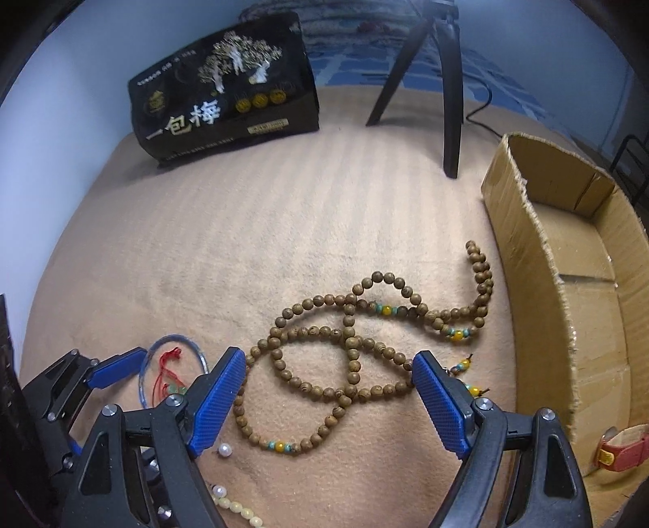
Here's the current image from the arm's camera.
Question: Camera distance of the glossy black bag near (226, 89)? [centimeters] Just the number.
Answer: 20

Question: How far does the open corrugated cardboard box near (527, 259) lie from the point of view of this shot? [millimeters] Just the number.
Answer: 101

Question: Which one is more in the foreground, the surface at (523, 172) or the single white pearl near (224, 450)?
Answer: single white pearl near (224, 450)

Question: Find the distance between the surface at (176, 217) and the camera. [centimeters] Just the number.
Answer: 22

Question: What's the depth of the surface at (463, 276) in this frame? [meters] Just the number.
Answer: 0.15

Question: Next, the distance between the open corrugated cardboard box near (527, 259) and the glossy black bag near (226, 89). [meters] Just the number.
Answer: 0.31

